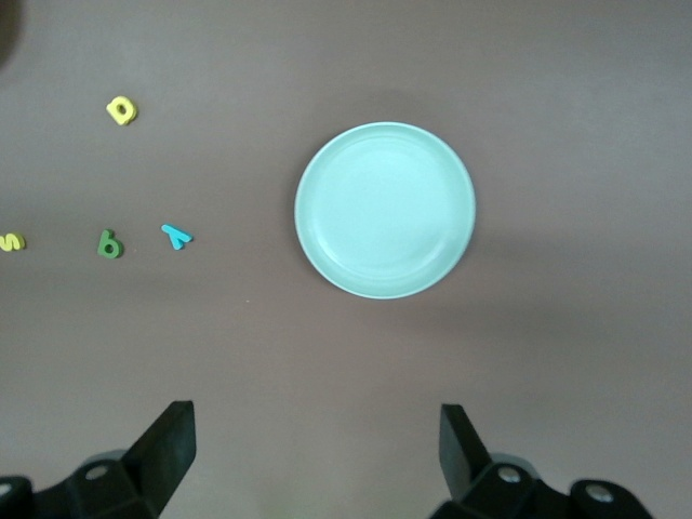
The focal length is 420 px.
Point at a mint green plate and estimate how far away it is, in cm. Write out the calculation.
Position in the image: (385, 200)
Edges: (295, 210), (475, 210)
Size in pixels = 475 - 295 = 180 px
True size: about 19.9 cm
Distance = focal length * true size / size in pixels = 420 * 19.9 / 180 = 46.4 cm
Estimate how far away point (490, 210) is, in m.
0.487
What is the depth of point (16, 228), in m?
0.495
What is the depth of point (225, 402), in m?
0.558
